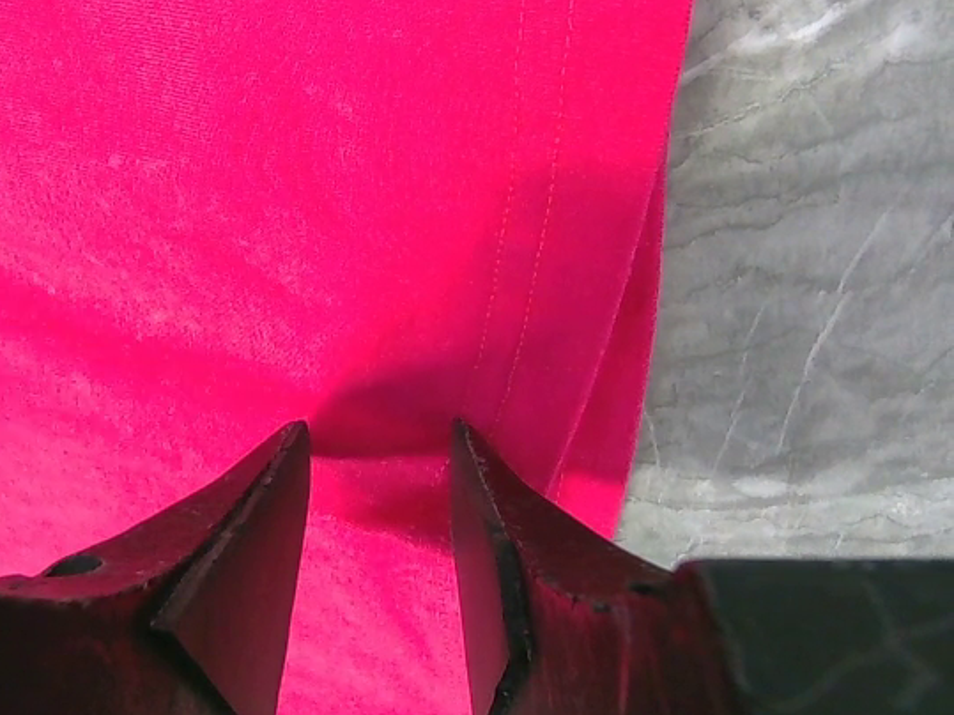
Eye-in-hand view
* **the red cloth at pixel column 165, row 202 distance from lens:** 0.125 m
* **the red cloth lateral side vs the fingertips:** left
